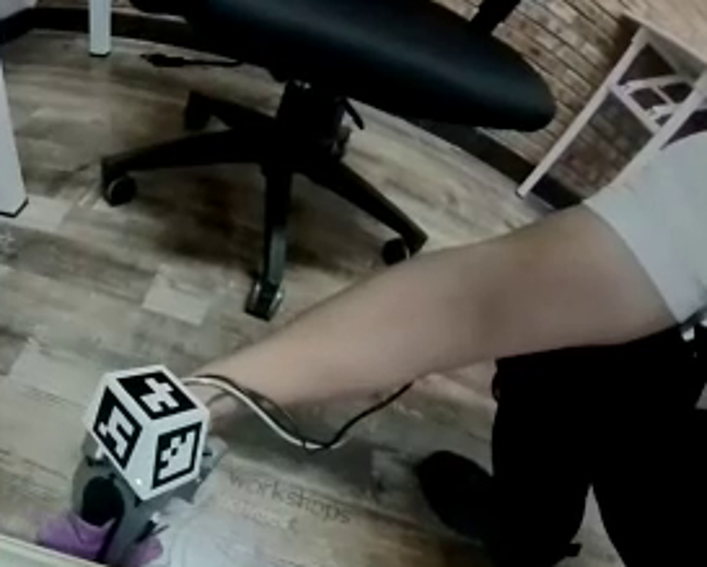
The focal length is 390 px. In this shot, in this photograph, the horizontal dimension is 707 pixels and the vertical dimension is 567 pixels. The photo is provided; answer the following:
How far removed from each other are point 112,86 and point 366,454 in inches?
46.26

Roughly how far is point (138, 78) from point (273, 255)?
2.947 feet

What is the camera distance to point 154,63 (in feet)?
1.95

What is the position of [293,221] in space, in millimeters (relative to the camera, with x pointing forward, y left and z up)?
(878, 120, 133)

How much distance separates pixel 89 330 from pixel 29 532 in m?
0.32

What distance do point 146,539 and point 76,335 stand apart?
1.177 ft

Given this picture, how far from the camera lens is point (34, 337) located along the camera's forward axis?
17.80 inches

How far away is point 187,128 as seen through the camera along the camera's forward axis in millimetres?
984

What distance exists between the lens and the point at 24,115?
804mm

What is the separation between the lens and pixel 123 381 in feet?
0.82

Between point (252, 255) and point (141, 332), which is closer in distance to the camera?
point (141, 332)

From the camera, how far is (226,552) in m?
0.40

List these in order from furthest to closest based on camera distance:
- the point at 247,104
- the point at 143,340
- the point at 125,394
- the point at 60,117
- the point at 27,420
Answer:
the point at 247,104 > the point at 60,117 > the point at 143,340 > the point at 27,420 > the point at 125,394

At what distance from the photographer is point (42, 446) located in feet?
1.18

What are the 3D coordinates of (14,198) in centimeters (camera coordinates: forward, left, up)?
(57.3, 58.7, 21.3)

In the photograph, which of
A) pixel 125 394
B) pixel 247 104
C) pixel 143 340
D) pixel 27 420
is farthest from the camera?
pixel 247 104

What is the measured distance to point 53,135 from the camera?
30.83 inches

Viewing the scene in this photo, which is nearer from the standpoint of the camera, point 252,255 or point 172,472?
point 172,472

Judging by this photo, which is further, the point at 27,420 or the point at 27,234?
the point at 27,234

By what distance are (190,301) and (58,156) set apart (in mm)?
506

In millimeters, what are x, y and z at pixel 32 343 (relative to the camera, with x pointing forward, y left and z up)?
(445, 457, -58)

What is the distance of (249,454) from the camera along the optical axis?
504 millimetres

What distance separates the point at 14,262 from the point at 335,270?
0.60 m
